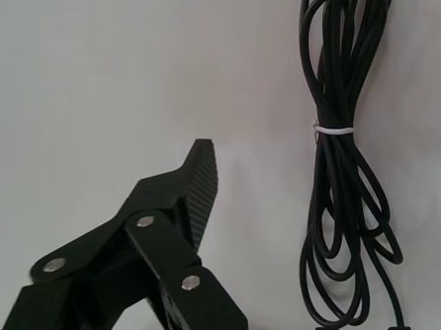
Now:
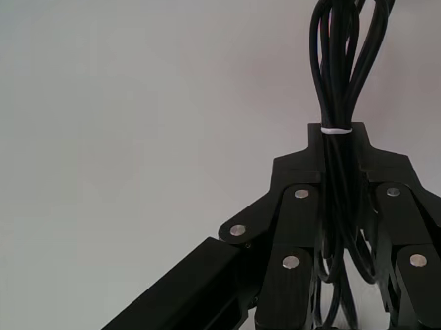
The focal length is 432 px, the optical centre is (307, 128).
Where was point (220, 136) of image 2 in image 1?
[78, 107]
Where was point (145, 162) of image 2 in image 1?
out of view
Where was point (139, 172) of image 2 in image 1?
out of view
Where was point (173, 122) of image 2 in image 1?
[20, 92]
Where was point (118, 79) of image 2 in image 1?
out of view
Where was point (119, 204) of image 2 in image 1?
out of view
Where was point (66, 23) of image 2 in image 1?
out of view
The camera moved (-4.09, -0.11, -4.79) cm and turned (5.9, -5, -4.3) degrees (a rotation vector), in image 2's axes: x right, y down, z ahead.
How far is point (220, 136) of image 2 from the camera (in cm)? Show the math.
Same point in image 1: (78, 107)
Lens distortion: small
With the camera's turn undone = (78, 107) rotated by (-5.9, 5, 4.3) degrees = (125, 136)
Parallax in x = 125 − 220 = -95 px
Pixels from centre = 125 − 307 = -182 px
Depth = (focal length × move right − pixels from centre × move ahead) ÷ parallax = (432 × (-4.09) − (-182) × (-4.79)) ÷ (-95) = (-1766.88 − 871.78) ÷ (-95) = -2638.66 ÷ (-95) = 27.8 cm
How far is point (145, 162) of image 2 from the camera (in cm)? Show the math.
Same point in image 1: out of view, so can't triangulate
Depth by eye ≈ 29.7 cm
